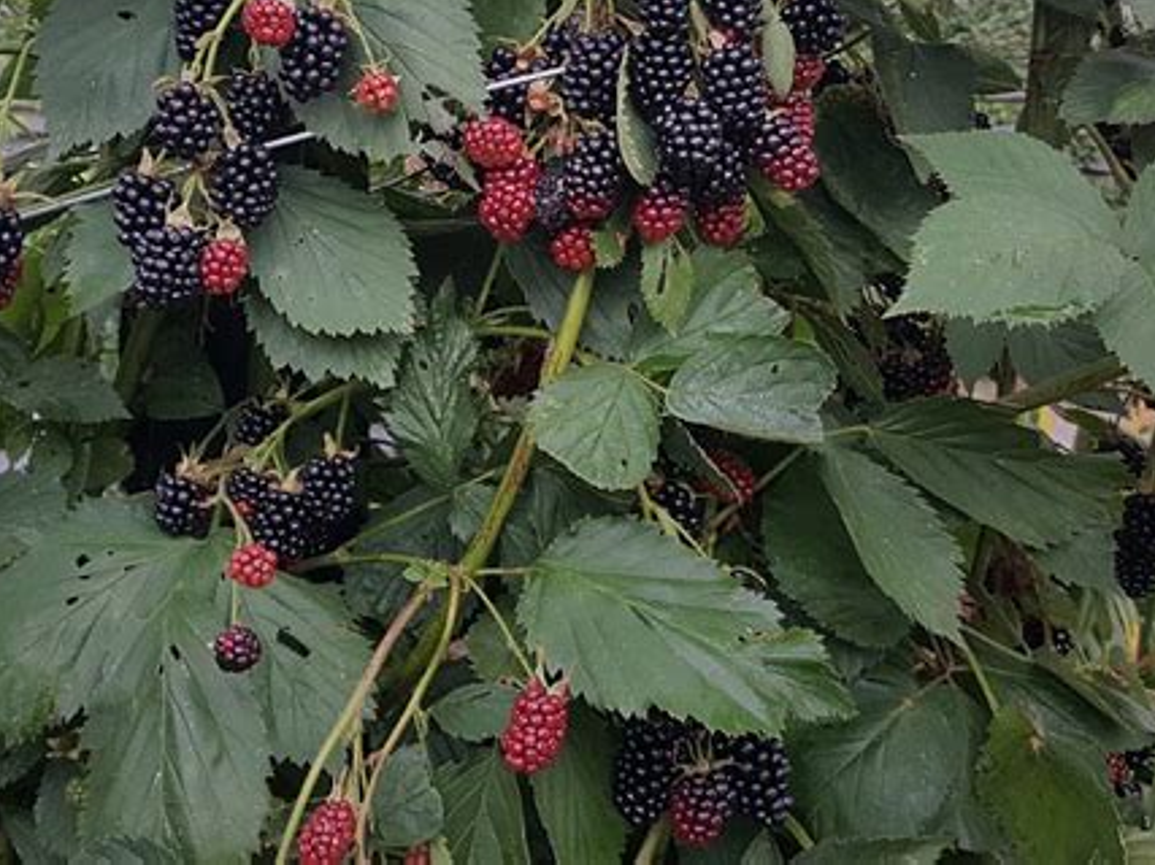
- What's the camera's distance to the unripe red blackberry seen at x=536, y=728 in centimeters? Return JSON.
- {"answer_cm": 53.5}
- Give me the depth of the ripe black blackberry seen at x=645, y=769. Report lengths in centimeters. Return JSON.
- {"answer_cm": 56.9}
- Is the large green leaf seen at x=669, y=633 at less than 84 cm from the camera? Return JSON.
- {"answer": true}
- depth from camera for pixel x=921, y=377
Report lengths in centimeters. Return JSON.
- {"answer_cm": 68.9}
